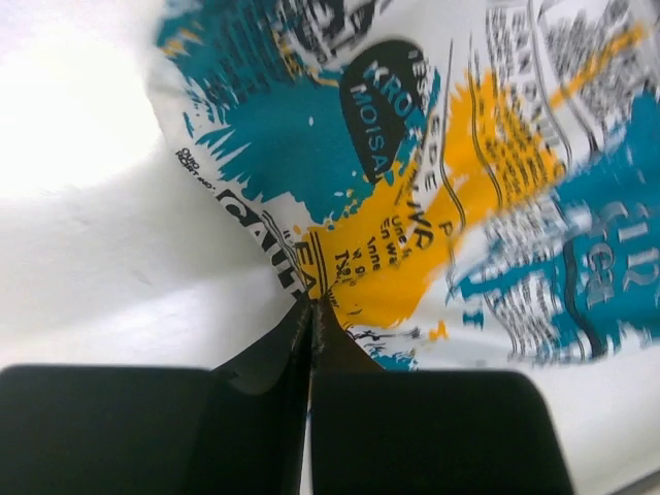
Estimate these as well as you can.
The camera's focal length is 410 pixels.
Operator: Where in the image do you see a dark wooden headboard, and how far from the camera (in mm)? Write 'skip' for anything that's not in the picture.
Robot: skip
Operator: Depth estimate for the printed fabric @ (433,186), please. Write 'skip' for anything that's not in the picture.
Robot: From the viewpoint of this photo, the printed fabric @ (433,186) is 169 millimetres away.
